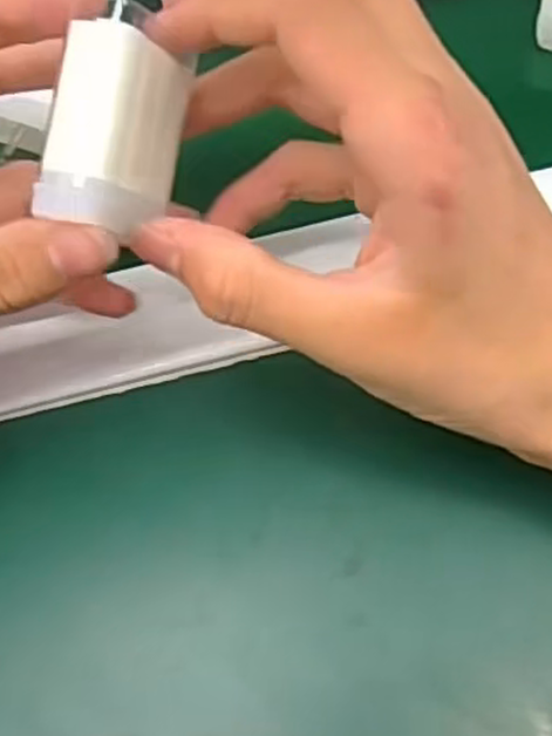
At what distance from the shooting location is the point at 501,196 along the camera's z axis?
0.194 metres

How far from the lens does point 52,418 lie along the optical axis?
271 mm

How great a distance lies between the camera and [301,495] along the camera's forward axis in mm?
255

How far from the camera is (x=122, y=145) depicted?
20.6cm

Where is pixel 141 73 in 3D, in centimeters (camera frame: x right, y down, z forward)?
(-3.1, -6.9, 20.6)

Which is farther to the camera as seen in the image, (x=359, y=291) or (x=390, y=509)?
(x=390, y=509)

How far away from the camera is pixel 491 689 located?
0.231 m

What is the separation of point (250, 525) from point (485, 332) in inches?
3.67

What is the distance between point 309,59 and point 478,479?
0.121 meters

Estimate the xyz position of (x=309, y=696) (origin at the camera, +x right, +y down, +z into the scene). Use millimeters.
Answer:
(9, 87, 238)

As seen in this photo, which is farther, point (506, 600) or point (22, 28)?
point (506, 600)

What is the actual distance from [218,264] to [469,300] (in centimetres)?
5.9

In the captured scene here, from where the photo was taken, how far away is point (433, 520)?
24.6 centimetres

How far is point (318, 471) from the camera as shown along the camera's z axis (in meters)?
0.258

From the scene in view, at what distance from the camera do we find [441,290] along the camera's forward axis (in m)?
0.199

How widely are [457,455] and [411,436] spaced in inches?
0.54

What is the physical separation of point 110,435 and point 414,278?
11.4 cm

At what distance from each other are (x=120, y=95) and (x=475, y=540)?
0.147m

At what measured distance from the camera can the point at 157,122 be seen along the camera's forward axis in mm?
218

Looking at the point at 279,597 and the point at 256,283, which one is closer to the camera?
the point at 256,283

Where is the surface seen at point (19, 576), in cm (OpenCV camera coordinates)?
(-7.2, 5.9, 25.3)
